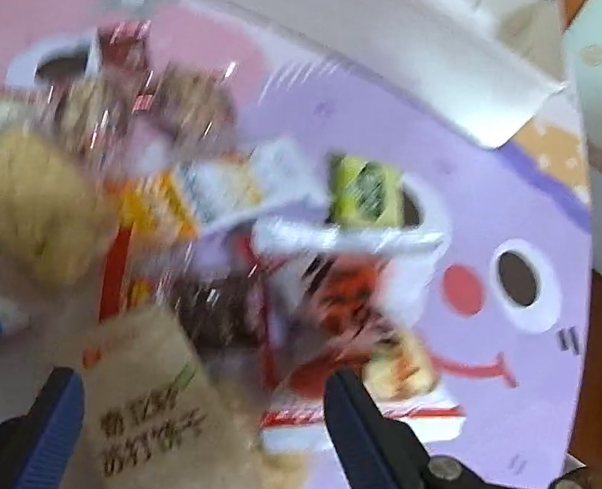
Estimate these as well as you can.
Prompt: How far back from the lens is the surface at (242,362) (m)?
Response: About 0.205 meters.

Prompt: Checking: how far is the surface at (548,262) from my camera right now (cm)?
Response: About 30.9 centimeters.

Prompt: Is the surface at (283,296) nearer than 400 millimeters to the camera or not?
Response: Yes.

